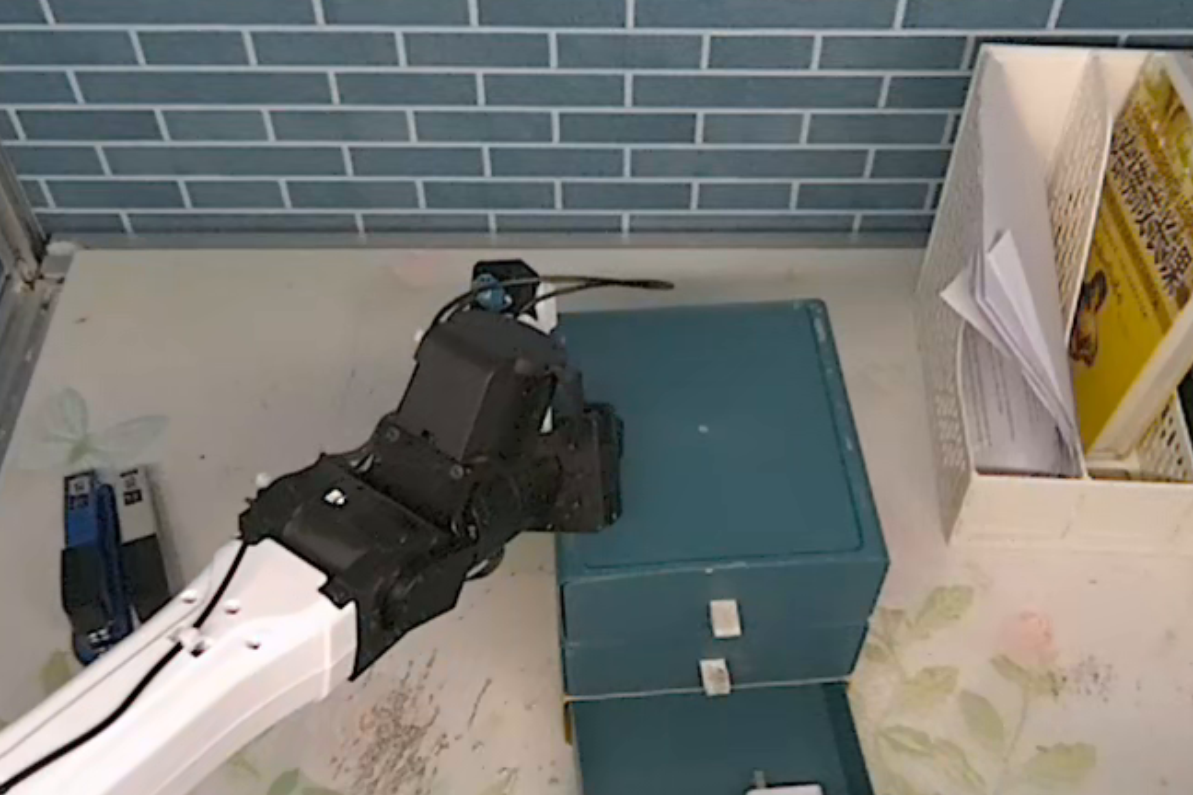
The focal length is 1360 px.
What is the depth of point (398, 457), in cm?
61.6
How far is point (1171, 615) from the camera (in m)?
1.00
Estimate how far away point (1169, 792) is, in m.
0.91
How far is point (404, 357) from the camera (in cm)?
115.2
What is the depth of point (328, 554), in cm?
56.0
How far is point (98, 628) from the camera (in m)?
0.96
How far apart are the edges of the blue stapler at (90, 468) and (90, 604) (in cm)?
11.8
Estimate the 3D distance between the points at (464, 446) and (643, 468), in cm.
22.0
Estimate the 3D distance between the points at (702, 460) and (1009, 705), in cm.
32.1
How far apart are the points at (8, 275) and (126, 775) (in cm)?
92.1
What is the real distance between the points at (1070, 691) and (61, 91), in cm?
93.6
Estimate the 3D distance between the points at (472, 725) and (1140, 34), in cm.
75.9
